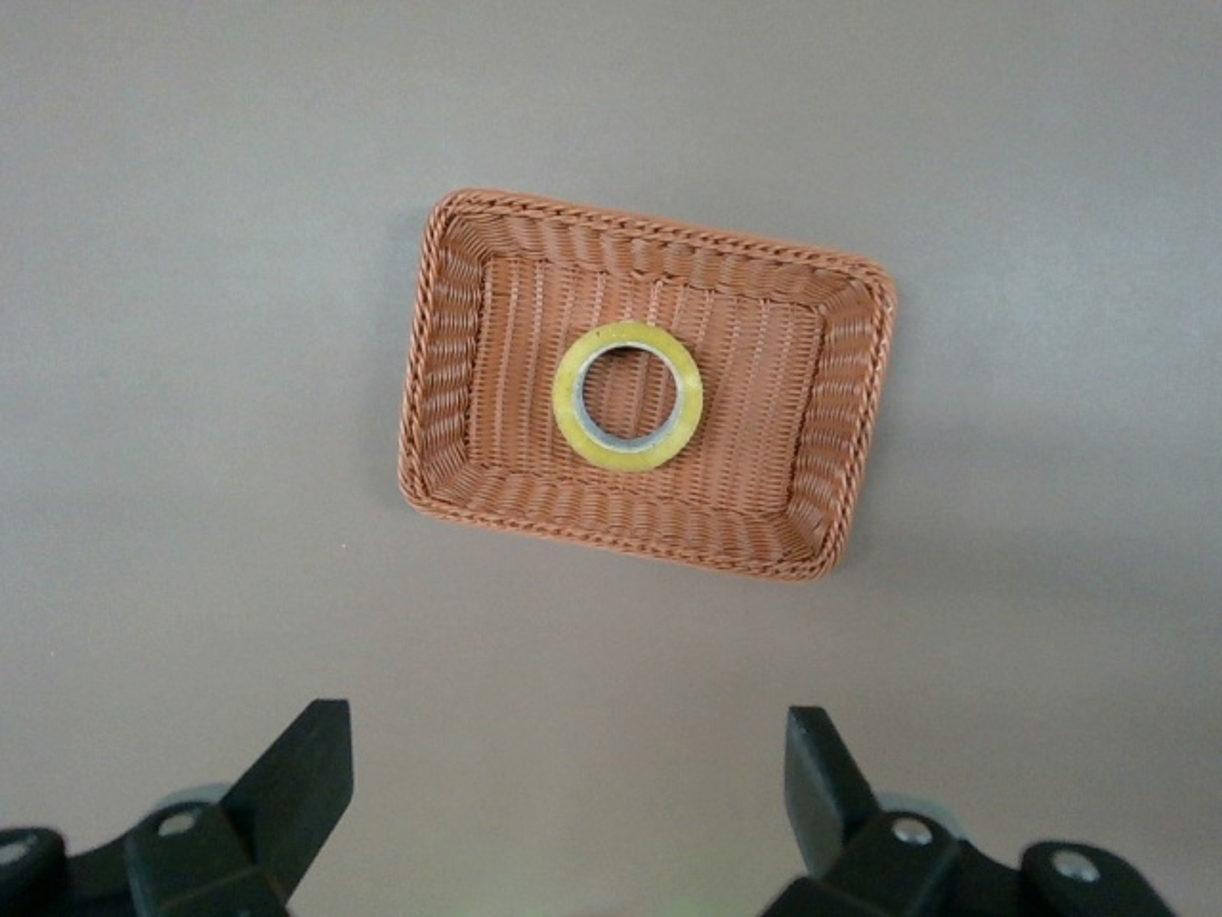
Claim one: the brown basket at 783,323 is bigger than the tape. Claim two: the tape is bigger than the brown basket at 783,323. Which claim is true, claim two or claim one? Claim one.
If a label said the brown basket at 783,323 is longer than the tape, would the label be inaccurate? No.
